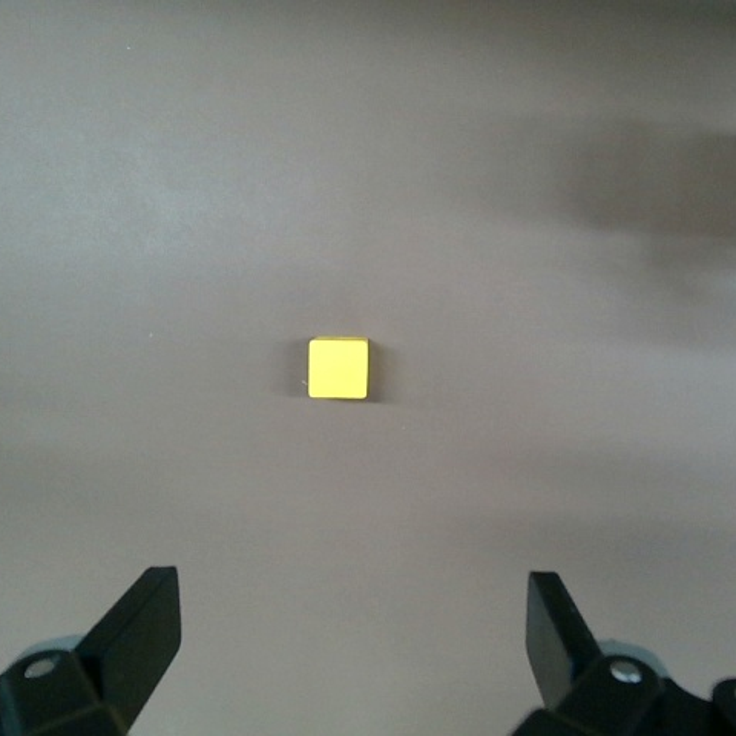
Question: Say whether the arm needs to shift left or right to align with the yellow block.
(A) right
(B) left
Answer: (B) left

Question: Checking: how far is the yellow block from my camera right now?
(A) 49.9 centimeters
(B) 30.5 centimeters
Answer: (A) 49.9 centimeters

